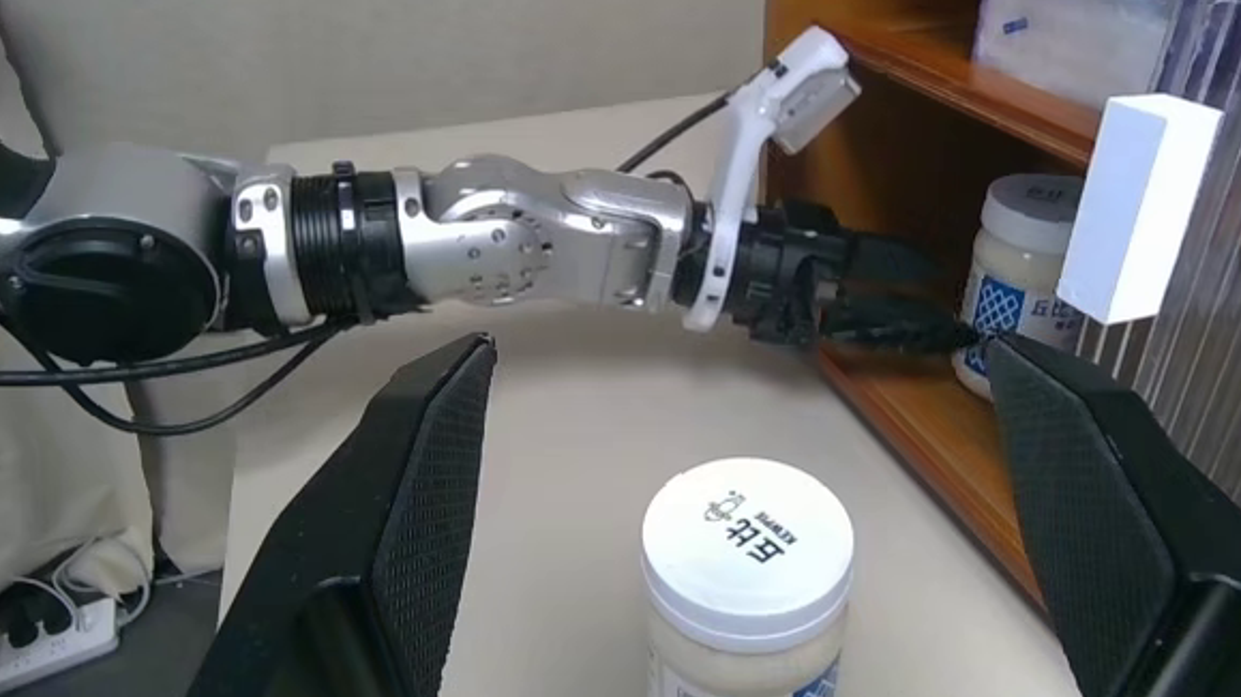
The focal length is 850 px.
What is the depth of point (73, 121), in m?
0.951
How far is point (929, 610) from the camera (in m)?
0.309
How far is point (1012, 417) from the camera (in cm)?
10.3
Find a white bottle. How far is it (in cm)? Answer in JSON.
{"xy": [746, 537], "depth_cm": 21.0}
